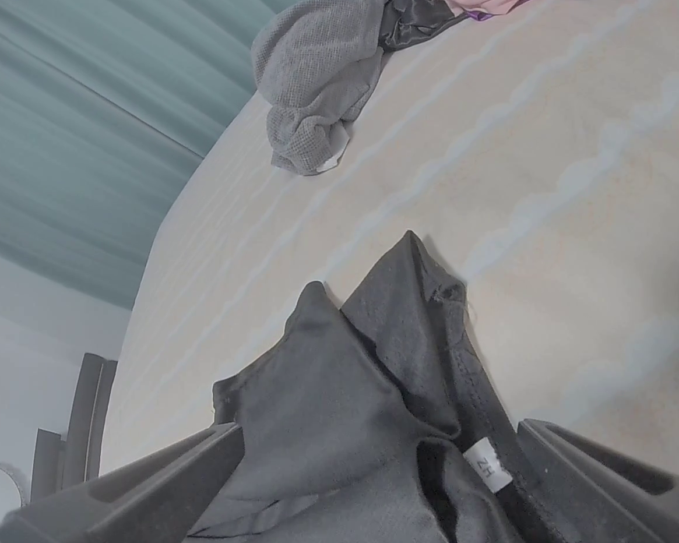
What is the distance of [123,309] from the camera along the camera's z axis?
7.389ft

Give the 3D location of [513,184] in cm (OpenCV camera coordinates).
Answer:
(8.9, -4.6, 13.8)

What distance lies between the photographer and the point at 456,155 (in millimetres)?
175

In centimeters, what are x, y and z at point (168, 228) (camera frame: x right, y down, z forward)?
(-63.9, -16.0, 105.4)

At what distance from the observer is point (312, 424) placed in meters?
0.17

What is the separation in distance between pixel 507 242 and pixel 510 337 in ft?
0.15

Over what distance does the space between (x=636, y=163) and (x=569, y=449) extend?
4.93 inches

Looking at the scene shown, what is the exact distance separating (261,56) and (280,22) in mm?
45

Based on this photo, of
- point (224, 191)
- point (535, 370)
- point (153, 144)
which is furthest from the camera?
point (153, 144)

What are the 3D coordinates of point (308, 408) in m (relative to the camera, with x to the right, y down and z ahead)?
(-0.020, 0.082, 0.174)

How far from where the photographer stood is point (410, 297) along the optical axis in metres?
0.14

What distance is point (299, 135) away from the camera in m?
0.26

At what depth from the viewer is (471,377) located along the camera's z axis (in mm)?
115

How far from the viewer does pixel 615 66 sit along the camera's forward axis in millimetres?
110

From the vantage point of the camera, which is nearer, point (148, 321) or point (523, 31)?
point (523, 31)

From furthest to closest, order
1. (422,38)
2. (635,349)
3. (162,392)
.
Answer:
(162,392) → (422,38) → (635,349)

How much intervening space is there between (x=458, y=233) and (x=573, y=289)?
66 millimetres

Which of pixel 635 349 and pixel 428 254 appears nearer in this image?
pixel 635 349

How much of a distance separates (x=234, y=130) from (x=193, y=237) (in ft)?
1.59

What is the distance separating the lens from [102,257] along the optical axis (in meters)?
1.83

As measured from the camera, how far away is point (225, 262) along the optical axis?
39.4 centimetres

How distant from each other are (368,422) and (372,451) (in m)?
0.01
